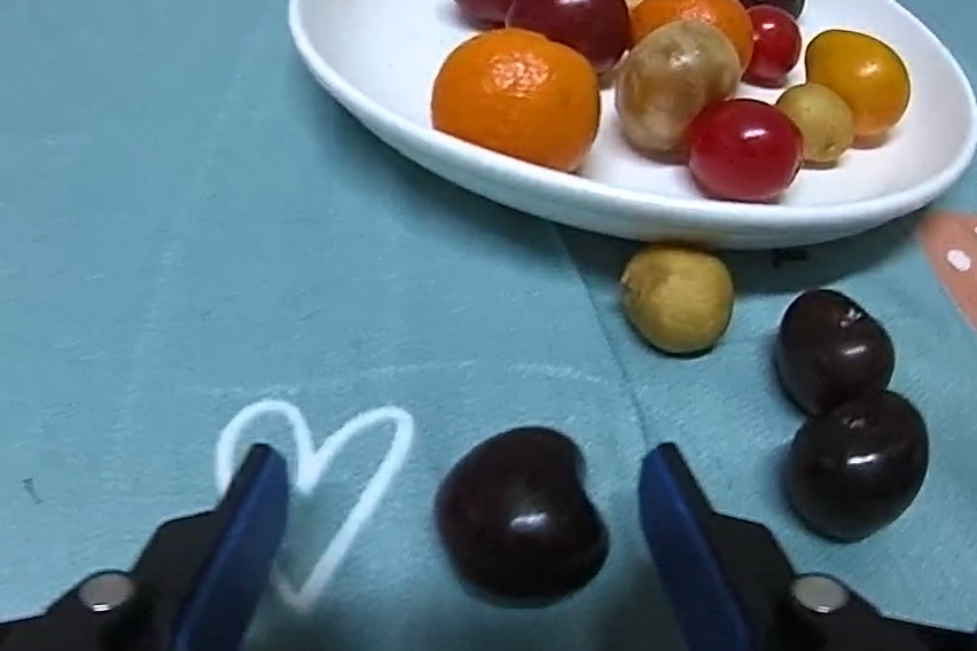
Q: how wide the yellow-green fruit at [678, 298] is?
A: It measures about 3 cm.
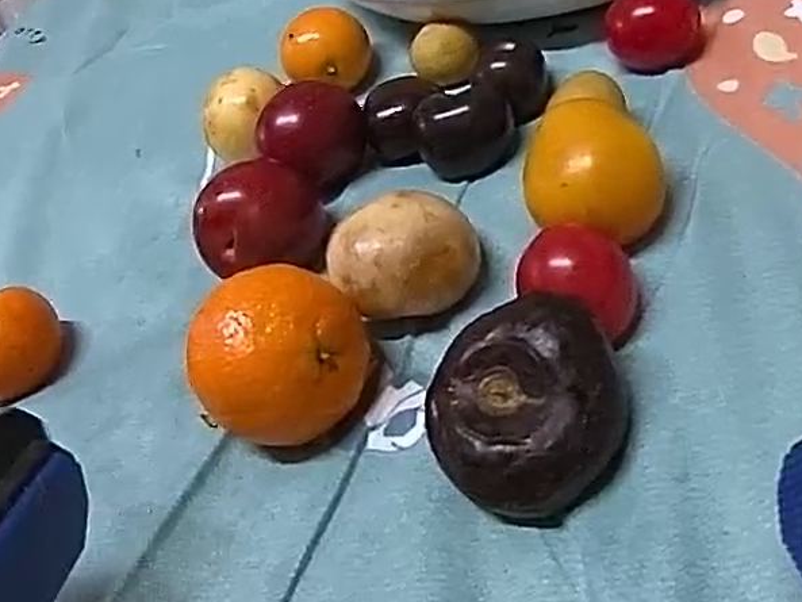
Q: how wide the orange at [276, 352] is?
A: It measures about 5 cm.
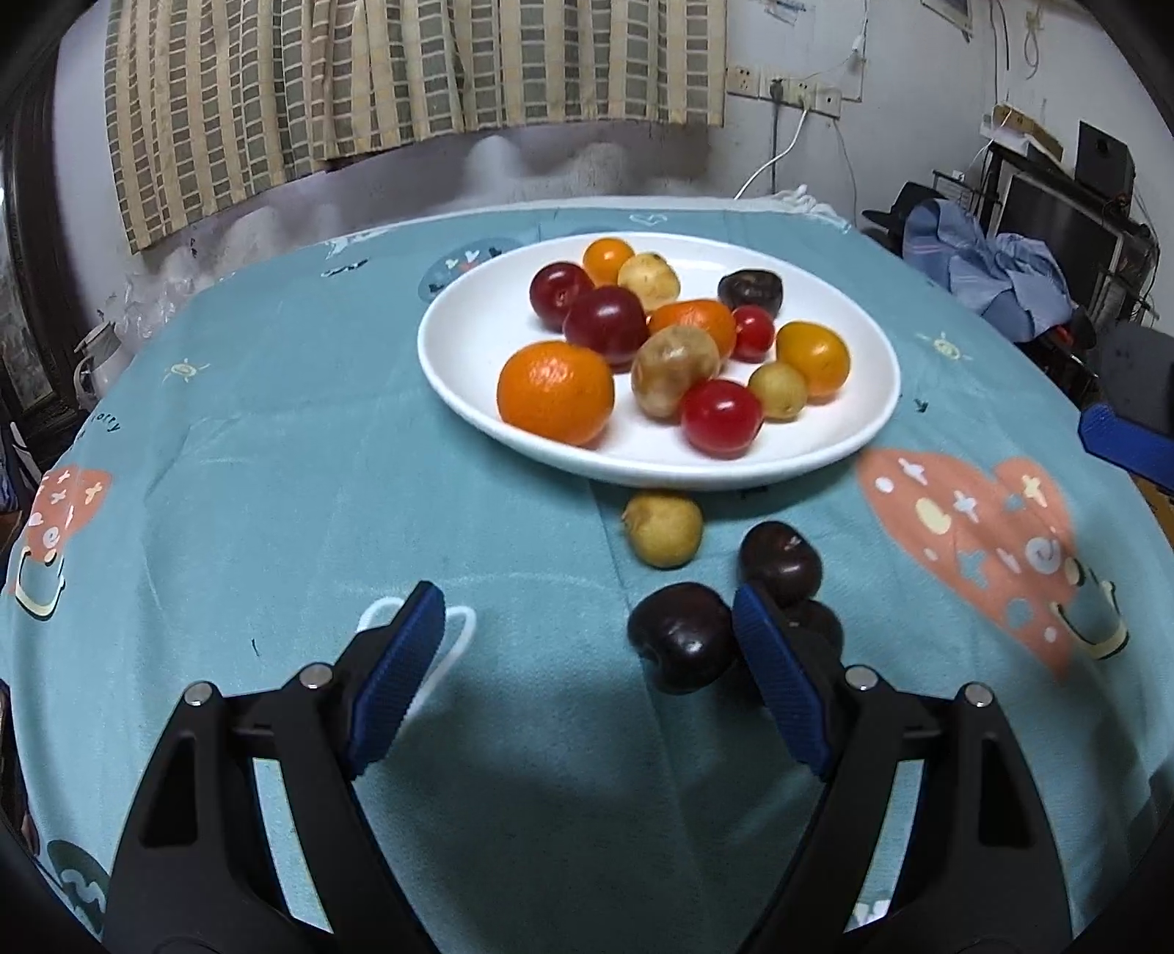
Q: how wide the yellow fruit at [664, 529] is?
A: It measures about 3 cm.
